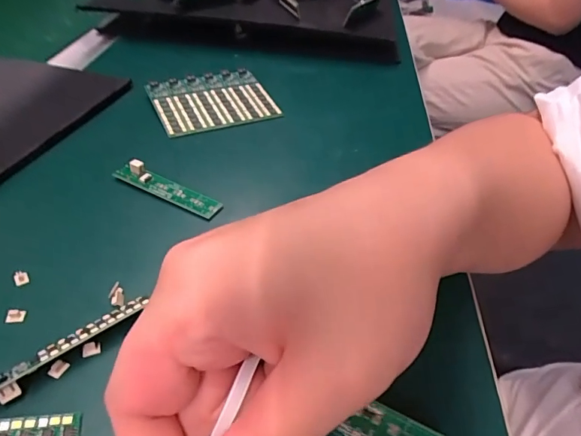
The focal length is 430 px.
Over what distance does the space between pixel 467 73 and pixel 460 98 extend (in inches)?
2.75

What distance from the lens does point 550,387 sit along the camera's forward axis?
33.2cm

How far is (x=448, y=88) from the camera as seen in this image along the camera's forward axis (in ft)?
2.995

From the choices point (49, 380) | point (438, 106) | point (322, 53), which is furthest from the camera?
point (438, 106)

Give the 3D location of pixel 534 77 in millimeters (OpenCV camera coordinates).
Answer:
(472, -272, 836)

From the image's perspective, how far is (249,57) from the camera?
479 mm

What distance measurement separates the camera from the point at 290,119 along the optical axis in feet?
1.269

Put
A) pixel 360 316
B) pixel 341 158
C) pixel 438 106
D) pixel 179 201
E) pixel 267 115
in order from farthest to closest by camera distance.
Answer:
pixel 438 106 > pixel 267 115 > pixel 341 158 > pixel 179 201 > pixel 360 316

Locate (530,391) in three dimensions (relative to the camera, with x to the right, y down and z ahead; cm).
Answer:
(18.7, 13.5, 33.7)

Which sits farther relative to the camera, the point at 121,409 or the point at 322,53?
the point at 322,53

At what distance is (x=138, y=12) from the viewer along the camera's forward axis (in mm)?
488

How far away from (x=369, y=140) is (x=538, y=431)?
0.252 m

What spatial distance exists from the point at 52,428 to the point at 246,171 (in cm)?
20.2

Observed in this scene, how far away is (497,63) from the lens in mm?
891

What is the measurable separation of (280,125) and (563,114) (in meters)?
0.214

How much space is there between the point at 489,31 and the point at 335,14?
1.916 ft

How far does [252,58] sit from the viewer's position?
0.478 m

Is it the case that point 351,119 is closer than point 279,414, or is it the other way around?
point 279,414

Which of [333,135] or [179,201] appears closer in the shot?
[179,201]

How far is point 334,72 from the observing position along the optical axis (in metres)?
0.476

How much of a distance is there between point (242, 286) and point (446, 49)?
97.3 cm

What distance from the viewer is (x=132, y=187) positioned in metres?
0.300

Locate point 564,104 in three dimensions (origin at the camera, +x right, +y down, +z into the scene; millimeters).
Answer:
(157, -65, 247)
